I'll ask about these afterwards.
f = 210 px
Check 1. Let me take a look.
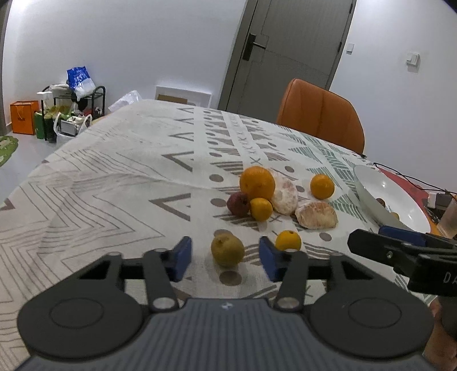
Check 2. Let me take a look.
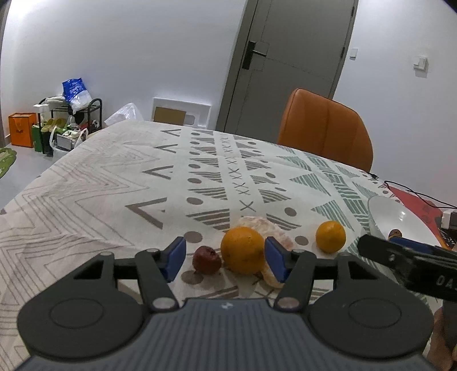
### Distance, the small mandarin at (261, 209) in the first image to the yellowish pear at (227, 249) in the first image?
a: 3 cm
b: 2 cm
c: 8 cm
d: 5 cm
c

